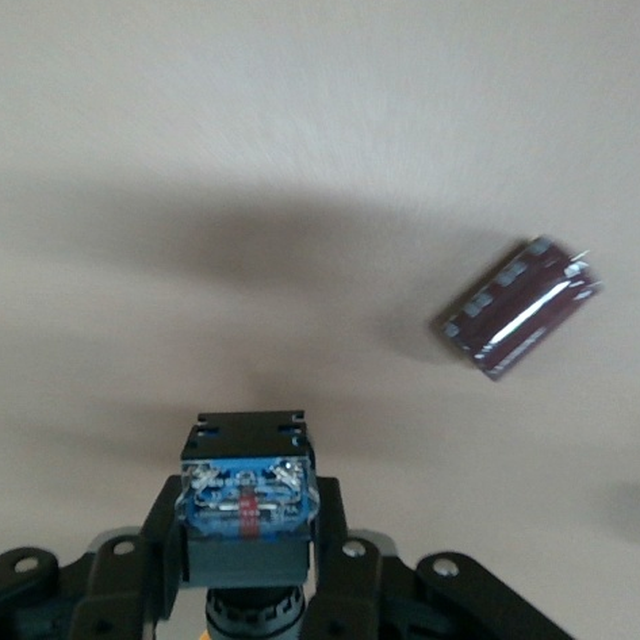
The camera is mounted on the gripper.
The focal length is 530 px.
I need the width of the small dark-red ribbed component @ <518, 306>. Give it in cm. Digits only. 2.9
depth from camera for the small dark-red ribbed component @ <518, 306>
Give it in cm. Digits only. 18.9
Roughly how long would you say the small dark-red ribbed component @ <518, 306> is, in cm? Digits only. 5.3
